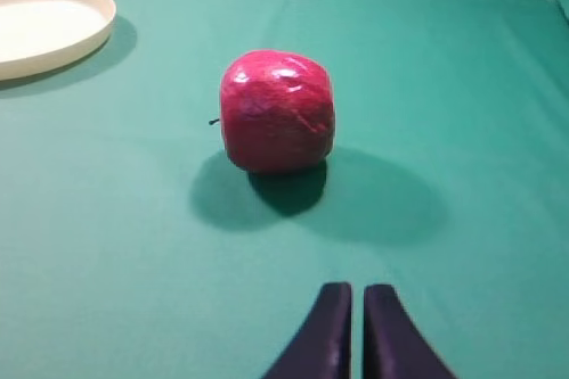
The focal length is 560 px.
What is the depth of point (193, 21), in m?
0.56
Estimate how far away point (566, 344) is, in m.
0.28
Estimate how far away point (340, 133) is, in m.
0.42
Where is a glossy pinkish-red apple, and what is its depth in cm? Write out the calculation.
Position in the image: (277, 107)
Edge pixels: (277, 51), (277, 172)
Size in pixels = 172 - 51 = 121 px
Real size ≈ 7.5 cm
Distance from the camera = focal length * real size / size in pixels = 560 * 7.5 / 121 = 34.7 cm
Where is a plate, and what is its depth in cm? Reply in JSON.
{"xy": [47, 24], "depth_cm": 53.0}
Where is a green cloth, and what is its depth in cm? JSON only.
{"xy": [535, 215], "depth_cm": 35.6}
